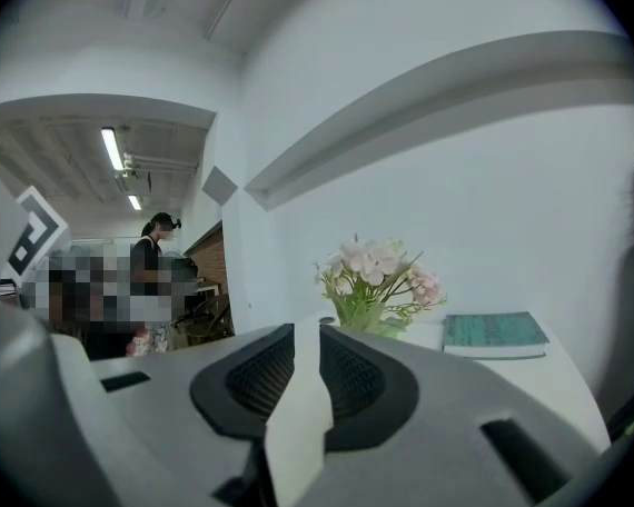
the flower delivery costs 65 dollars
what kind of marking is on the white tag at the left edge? a black and white square pattern
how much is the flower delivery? 65 dollars
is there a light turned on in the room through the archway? yes, it's on
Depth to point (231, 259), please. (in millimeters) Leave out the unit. 1070
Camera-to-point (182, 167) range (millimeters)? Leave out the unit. 2337
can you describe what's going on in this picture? a gripper is reaching toward a white surface holding a bunch of pale pink flowers and a green book-like item. on the left, an archway opens into another room where someone with dark tied-back hair is standing, and part of that area is pixelated.
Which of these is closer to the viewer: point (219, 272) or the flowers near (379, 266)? flowers near (379, 266)
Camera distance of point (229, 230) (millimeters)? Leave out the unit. 1061
